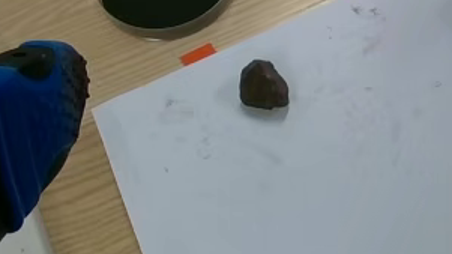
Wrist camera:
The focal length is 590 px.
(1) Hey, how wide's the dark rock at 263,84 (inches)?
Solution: roughly 1.0 in
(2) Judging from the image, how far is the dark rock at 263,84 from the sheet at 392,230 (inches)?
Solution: roughly 3.9 in
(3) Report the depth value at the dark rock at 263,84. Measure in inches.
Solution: roughly 12.3 in
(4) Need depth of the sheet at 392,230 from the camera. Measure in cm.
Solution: roughly 29.0 cm
